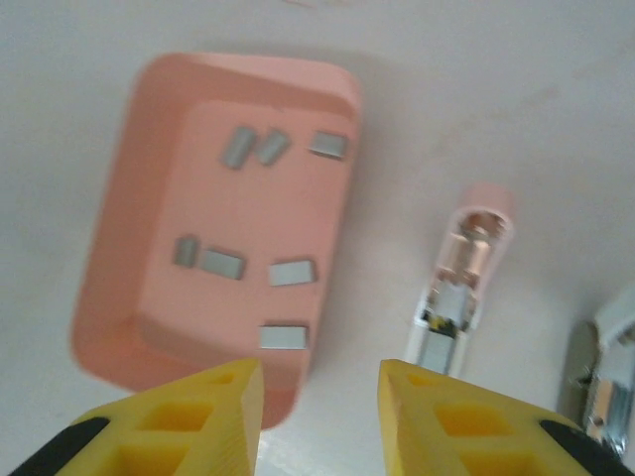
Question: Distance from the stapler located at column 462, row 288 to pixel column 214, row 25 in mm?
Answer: 232 mm.

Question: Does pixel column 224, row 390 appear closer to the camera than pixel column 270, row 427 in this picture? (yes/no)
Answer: Yes.

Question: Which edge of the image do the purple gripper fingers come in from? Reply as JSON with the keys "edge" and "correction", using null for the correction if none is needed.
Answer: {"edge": "bottom", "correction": "The gripper fingers are yellow, not purple."}

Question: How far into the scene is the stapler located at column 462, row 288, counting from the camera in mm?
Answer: 184 mm.

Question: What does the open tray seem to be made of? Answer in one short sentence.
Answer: It seems to be made of plastic.

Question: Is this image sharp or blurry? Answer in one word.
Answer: Blurry

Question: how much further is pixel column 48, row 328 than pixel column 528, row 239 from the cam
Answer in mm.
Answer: 60 mm.

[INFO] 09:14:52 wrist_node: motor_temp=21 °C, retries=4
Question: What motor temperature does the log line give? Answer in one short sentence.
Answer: The motor temperature is 21 °C.

